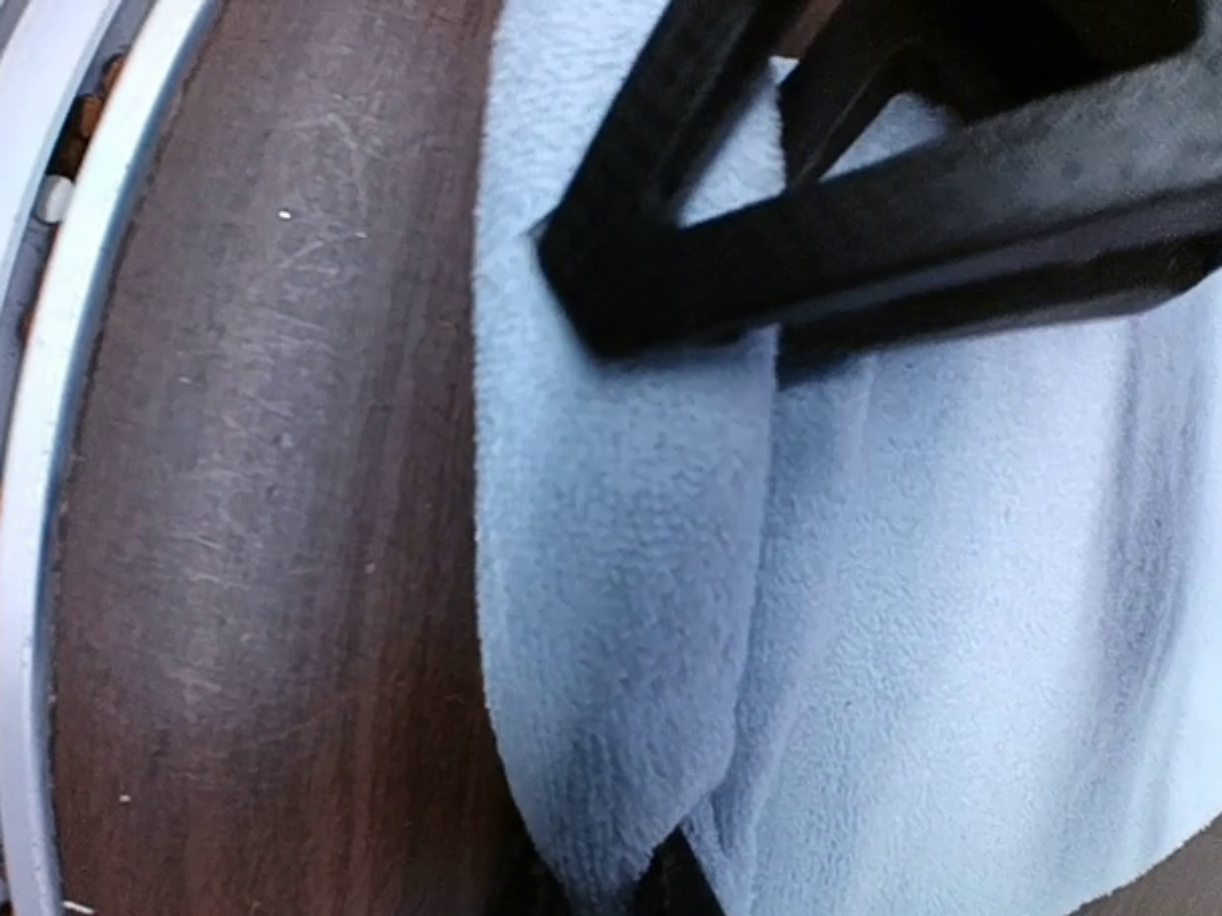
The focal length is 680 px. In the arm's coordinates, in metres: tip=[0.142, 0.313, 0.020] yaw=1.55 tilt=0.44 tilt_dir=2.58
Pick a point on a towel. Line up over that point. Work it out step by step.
Towel: at (870, 623)
Going straight down, the gripper lands at: (602, 844)
Gap right in the image ≈ 0.047 m
Gap up in the image ≈ 0.029 m
Image right, in the arm's axes = (cos(yaw), sin(yaw)) = (cos(1.55), sin(1.55)) = (0.021, 1.000)
Image up, in the arm's axes = (-sin(yaw), cos(yaw)) = (-1.000, 0.021)
Move = gap right × image right + gap up × image up = 0.047 × (0.021, 1.000) + 0.029 × (-1.000, 0.021) = (-0.028, 0.048) m
Goal = tip + move = (0.142, 0.313) + (-0.028, 0.048) = (0.114, 0.361) m
Distance to move = √((-0.028)² + 0.048²) = 0.056 m
Lined up already (within 0.02 m)? 0.056 ≥ 0.02, so no
